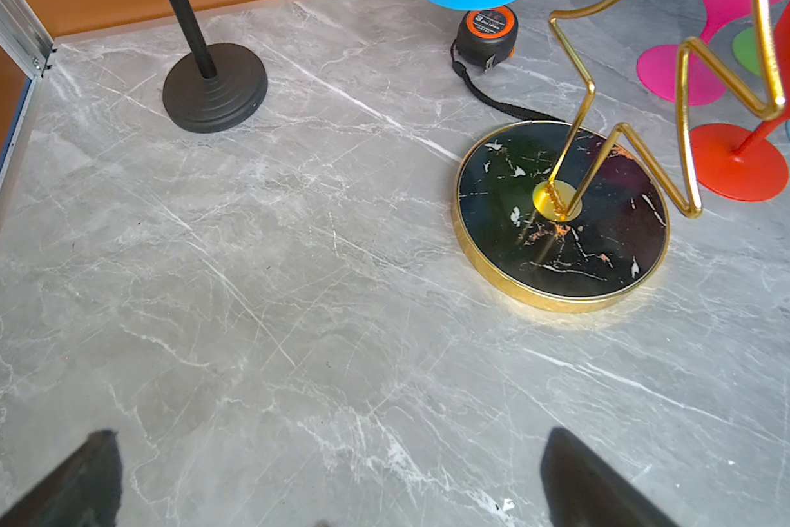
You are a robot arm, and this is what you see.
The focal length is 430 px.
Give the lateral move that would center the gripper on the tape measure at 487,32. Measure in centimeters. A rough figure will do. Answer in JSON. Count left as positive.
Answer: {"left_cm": -15}
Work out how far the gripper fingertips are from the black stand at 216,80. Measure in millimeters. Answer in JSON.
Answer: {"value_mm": 407}
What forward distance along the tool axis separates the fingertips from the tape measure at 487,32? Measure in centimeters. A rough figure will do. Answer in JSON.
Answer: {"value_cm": 38}
